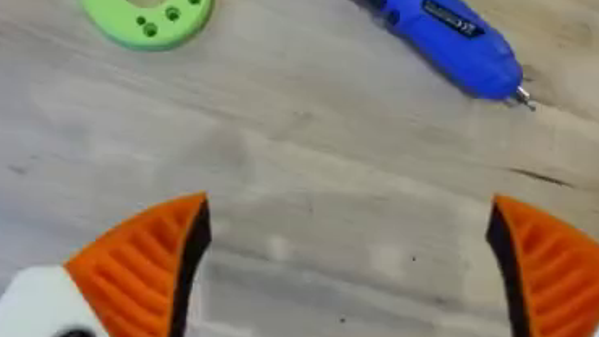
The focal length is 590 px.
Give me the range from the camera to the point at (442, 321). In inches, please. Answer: Roughly 18.6 inches.
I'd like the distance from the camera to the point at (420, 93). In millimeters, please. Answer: Roughly 482 millimeters.
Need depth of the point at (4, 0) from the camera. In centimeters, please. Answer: Roughly 44.2 centimeters.
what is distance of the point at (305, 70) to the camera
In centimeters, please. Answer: Roughly 47.0 centimeters.
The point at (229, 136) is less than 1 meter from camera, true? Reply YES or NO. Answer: YES.
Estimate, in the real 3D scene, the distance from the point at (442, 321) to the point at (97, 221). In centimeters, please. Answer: Roughly 27.8 centimeters.
